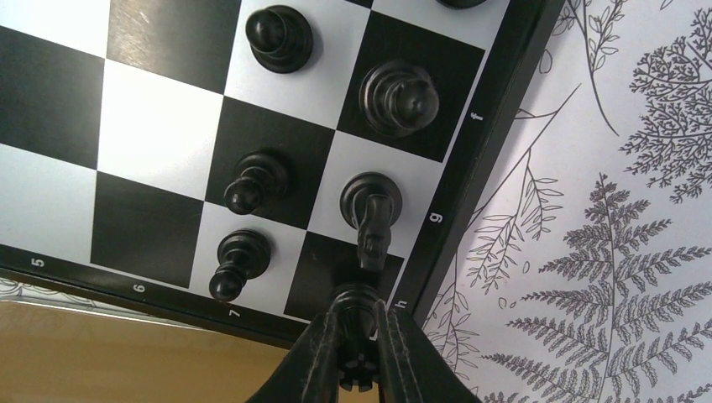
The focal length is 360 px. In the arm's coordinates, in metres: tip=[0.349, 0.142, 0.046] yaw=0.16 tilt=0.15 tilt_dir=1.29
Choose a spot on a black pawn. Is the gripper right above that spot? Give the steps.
Black pawn: pixel (278, 29)
Spot straight below the gripper: (364, 332)
Offset right in the picture ~ -0.016 m
Offset up in the picture ~ 0.073 m
Picture right, in the arm's axes = (cos(yaw), sin(yaw)) = (cos(0.16), sin(0.16)) = (0.987, 0.159)
Picture up, in the arm's axes = (-sin(yaw), cos(yaw)) = (-0.159, 0.987)
Move = offset right * picture right + offset up * picture up = -0.016 * (0.987, 0.159) + 0.073 * (-0.159, 0.987) = (-0.027, 0.070) m
Goal = tip + move = (0.349, 0.142) + (-0.027, 0.070) = (0.322, 0.212) m
Distance to move = sqrt((-0.027)**2 + 0.070**2) = 0.075 m
Lined up (within 0.02 m)? 0.075 >= 0.02, so no
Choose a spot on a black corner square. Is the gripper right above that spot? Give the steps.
Black corner square: pixel (147, 217)
Spot straight below the gripper: (364, 332)
Offset right in the picture ~ -0.064 m
Offset up in the picture ~ 0.026 m
Picture right, in the arm's axes = (cos(yaw), sin(yaw)) = (cos(0.16), sin(0.16)) = (0.987, 0.159)
Picture up, in the arm's axes = (-sin(yaw), cos(yaw)) = (-0.159, 0.987)
Move = offset right * picture right + offset up * picture up = -0.064 * (0.987, 0.159) + 0.026 * (-0.159, 0.987) = (-0.067, 0.015) m
Goal = tip + move = (0.349, 0.142) + (-0.067, 0.015) = (0.282, 0.157) m
Distance to move = sqrt((-0.067)**2 + 0.015**2) = 0.069 m
Lined up (within 0.02 m)? 0.069 >= 0.02, so no
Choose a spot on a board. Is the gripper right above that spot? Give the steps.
Board: pixel (142, 98)
Spot straight below the gripper: (364, 332)
Offset right in the picture ~ -0.058 m
Offset up in the picture ~ 0.061 m
Picture right, in the arm's axes = (cos(yaw), sin(yaw)) = (cos(0.16), sin(0.16)) = (0.987, 0.159)
Picture up, in the arm's axes = (-sin(yaw), cos(yaw)) = (-0.159, 0.987)
Move = offset right * picture right + offset up * picture up = -0.058 * (0.987, 0.159) + 0.061 * (-0.159, 0.987) = (-0.067, 0.051) m
Goal = tip + move = (0.349, 0.142) + (-0.067, 0.051) = (0.282, 0.193) m
Distance to move = sqrt((-0.067)**2 + 0.051**2) = 0.084 m
Lined up (within 0.02 m)? 0.084 >= 0.02, so no
